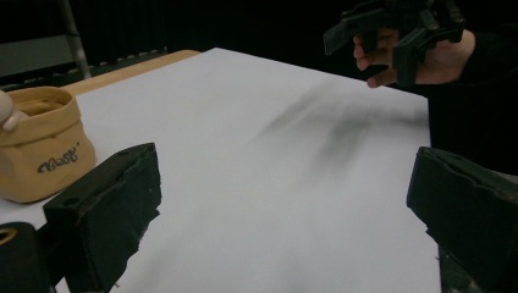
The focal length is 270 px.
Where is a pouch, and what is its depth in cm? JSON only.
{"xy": [48, 150], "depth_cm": 22.2}
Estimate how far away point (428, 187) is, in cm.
8.2
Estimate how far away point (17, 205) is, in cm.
23.0
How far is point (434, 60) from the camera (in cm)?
32.8
